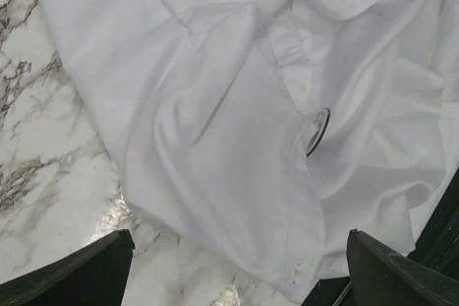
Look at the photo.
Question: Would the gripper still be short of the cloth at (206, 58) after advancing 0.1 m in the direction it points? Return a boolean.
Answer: true

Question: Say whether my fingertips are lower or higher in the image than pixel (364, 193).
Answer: lower

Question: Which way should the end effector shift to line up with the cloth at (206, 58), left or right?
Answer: left

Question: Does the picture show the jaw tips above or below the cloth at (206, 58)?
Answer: below

